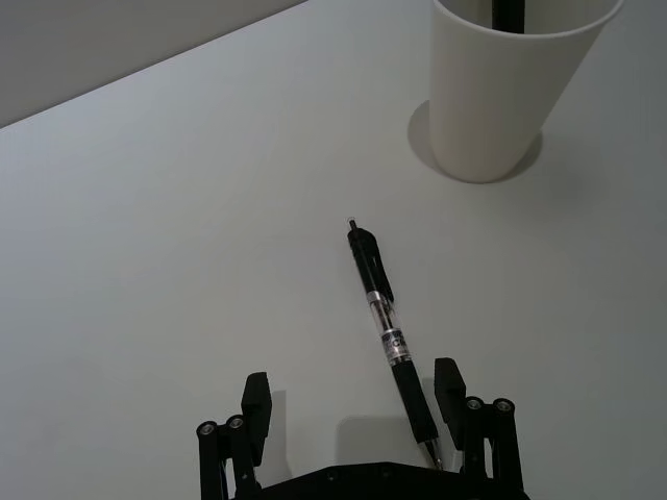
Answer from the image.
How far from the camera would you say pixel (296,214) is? Approximately 268 millimeters.
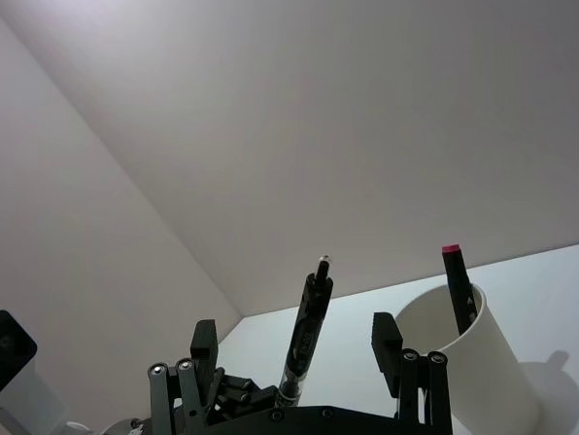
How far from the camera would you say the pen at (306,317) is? Approximately 167 millimeters.
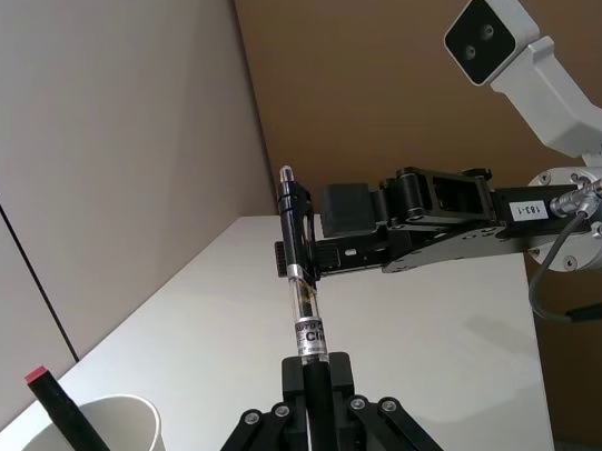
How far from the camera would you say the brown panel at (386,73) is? Approximately 764 millimeters.
